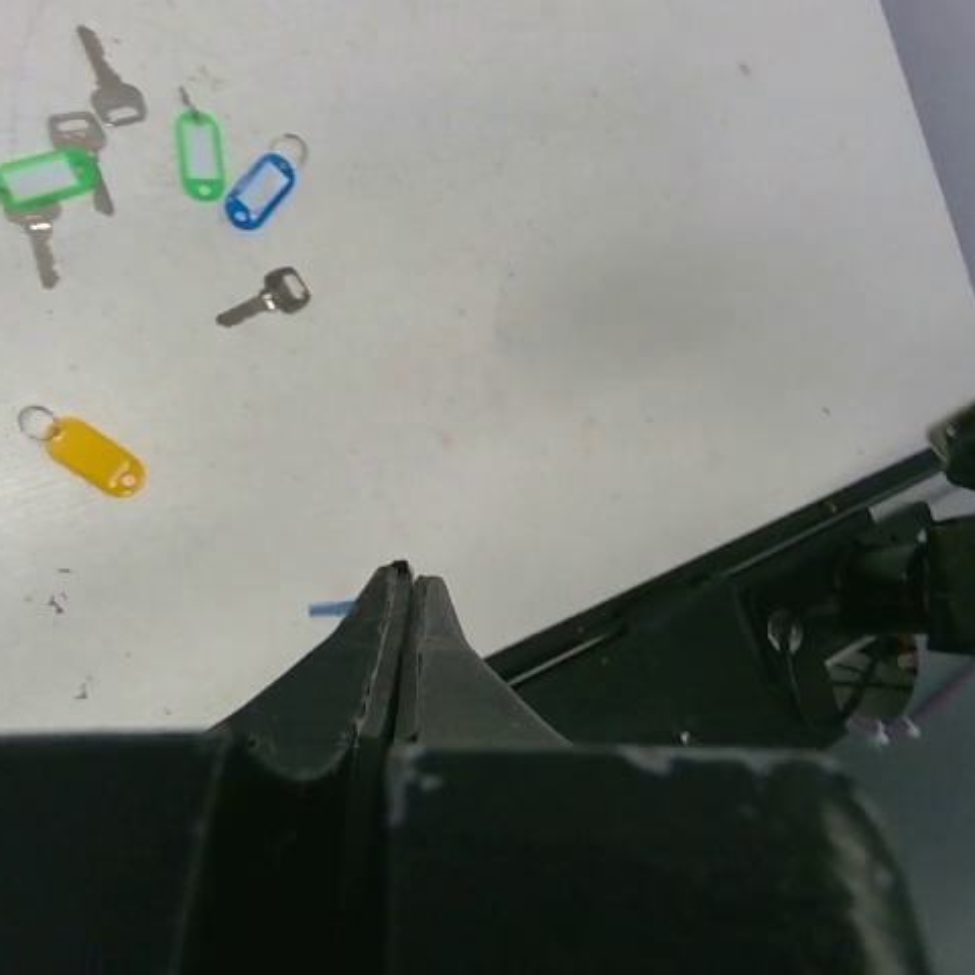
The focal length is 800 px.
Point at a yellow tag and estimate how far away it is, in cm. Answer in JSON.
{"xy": [94, 458], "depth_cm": 38.0}
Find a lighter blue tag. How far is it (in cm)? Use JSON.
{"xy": [256, 193], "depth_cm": 42.6}
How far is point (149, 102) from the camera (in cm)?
40.9
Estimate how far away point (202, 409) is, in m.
0.405
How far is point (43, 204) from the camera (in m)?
0.384
